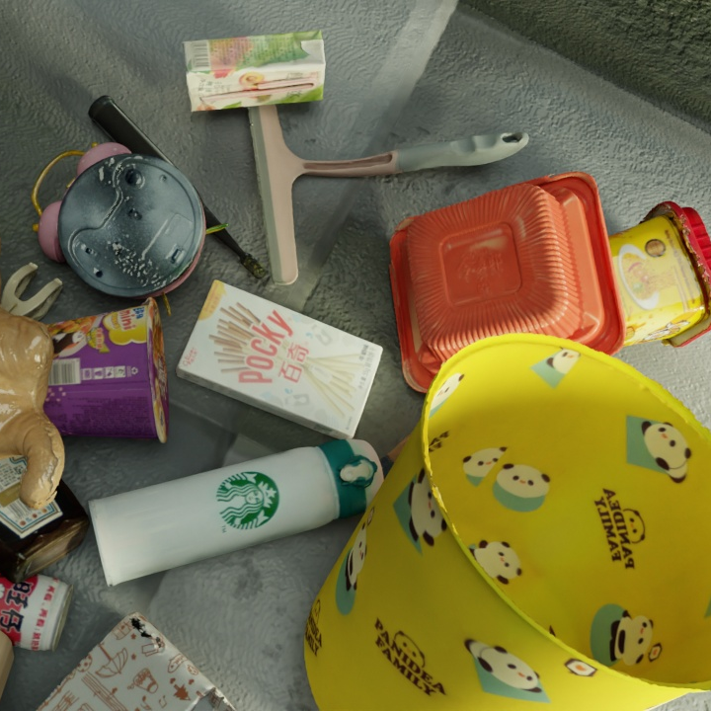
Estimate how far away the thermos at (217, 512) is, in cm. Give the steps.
Edge pixels: (96, 544), (382, 472)
True span across the line of sight ≈ 22.8 cm
Span in the image = √((382 − 96)² + (544 − 472)²) = 295 px
Focal length ≈ 910 px
Depth = focal length × true span / span in the image = 910 × 22.8 / 295 = 70.3 cm
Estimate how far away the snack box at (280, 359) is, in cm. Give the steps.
Edge pixels: (194, 327), (368, 396)
True span across the line of sight ≈ 15.7 cm
Span in the image = √((368 − 194)² + (396 − 327)²) = 187 px
Depth = focal length × true span / span in the image = 910 × 15.7 / 187 = 76.4 cm
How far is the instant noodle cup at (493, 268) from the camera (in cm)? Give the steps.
Edge pixels: (393, 306), (612, 261)
True span across the line of sight ≈ 18.3 cm
Span in the image = √((612 − 393)² + (306 − 261)²) = 224 px
Depth = focal length × true span / span in the image = 910 × 18.3 / 224 = 74.3 cm
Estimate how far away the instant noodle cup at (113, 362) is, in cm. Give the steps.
Edge pixels: (149, 298), (149, 439)
True span across the line of sight ≈ 10.9 cm
Span in the image = 439 − 298 = 141 px
Depth = focal length × true span / span in the image = 910 × 10.9 / 141 = 70.3 cm
